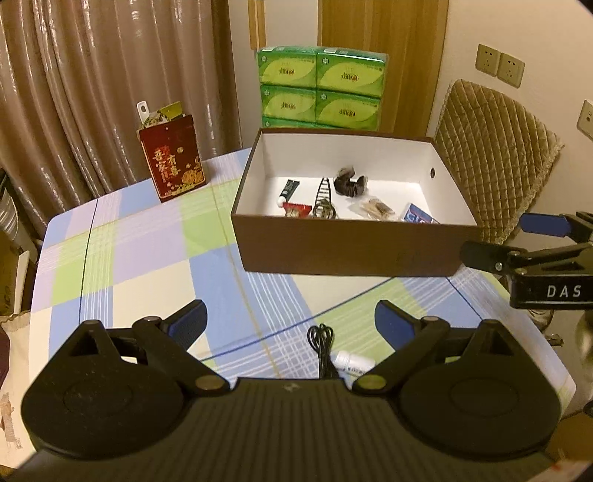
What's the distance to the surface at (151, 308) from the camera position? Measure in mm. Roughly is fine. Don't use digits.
three hundred sixty-four millimetres
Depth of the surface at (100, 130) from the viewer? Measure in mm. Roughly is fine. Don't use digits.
one thousand fifty-three millimetres
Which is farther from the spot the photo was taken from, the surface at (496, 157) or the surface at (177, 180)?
the surface at (496, 157)
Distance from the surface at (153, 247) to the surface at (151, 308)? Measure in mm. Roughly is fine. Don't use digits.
one hundred twenty-three millimetres
